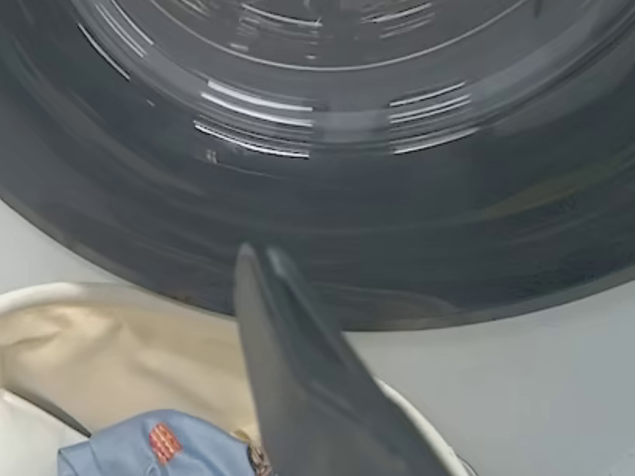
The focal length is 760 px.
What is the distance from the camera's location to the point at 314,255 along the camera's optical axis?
427 mm

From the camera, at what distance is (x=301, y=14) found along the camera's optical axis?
1.349ft

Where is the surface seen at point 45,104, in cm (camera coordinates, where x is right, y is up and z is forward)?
(-13.9, 6.9, 38.0)

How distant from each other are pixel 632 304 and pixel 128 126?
0.296 meters

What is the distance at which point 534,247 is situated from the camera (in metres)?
0.420

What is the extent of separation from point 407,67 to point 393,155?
1.84 inches

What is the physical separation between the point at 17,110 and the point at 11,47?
0.034 m

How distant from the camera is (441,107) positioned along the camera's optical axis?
0.425m

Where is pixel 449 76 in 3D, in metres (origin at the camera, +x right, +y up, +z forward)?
(0.065, 0.083, 0.419)

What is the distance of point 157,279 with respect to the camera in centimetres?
43.8

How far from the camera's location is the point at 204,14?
0.405 meters

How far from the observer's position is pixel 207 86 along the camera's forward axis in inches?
16.39

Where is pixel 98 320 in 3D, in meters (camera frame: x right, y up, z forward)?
(-0.136, -0.054, 0.478)

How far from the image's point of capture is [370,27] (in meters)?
0.413

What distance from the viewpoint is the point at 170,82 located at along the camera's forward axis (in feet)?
1.341

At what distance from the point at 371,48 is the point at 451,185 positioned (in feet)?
0.265
